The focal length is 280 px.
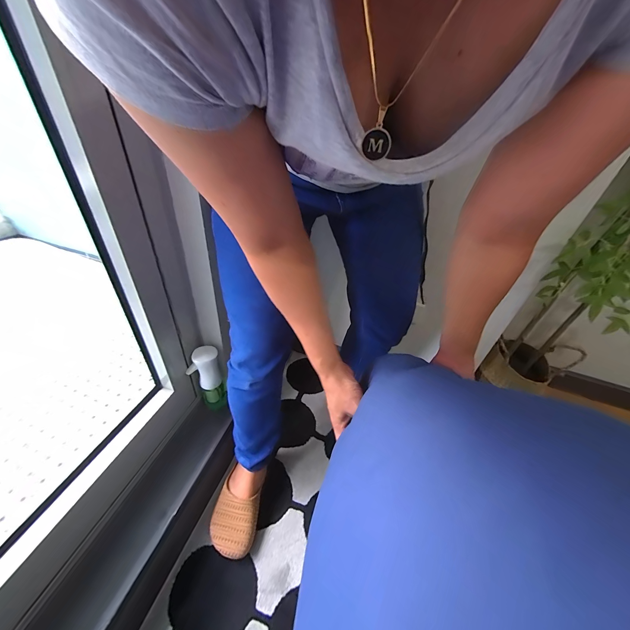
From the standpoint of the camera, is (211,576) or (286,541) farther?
(286,541)

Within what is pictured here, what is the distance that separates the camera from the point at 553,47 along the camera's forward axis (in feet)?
0.476

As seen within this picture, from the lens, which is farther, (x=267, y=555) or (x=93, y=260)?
(x=93, y=260)

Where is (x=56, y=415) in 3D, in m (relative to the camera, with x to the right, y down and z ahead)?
(-0.734, 0.286, 0.786)

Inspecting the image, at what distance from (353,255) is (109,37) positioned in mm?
455

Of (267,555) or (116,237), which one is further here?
(267,555)

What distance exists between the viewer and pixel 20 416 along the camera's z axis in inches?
30.69

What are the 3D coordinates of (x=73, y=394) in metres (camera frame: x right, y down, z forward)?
(-0.734, 0.241, 0.842)

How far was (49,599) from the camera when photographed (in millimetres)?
437

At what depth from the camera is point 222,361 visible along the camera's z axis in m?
0.659

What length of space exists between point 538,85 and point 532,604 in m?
0.695

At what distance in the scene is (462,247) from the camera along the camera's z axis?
1.097ft

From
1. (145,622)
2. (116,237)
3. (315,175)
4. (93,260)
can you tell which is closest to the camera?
(315,175)

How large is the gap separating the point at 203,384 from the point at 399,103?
2.039 feet

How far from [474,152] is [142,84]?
20.2cm

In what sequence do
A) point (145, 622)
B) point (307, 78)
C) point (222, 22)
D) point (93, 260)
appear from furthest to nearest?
point (93, 260) → point (145, 622) → point (307, 78) → point (222, 22)

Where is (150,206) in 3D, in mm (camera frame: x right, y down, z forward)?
(-254, -168, 429)

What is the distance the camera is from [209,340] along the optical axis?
2.084 ft

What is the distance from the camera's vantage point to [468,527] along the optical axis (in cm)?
58.3

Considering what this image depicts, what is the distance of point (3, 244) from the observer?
1.325m

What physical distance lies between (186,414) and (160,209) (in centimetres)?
48.6

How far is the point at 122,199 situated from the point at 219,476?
0.621 m

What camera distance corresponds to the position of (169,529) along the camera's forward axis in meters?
0.531
